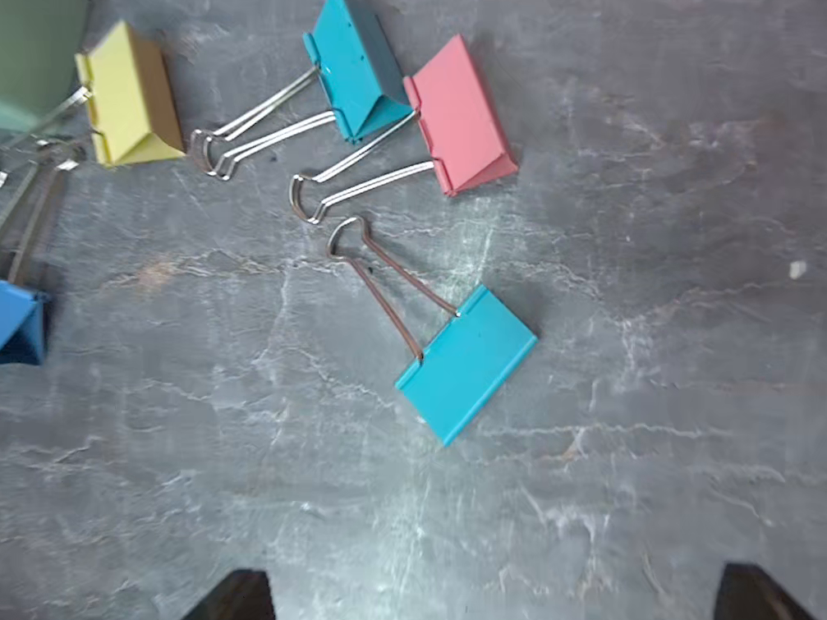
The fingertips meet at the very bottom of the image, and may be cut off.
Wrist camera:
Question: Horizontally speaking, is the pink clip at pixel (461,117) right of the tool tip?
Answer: No.

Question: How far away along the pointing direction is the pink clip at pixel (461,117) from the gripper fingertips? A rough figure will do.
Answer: Still 0.17 m.

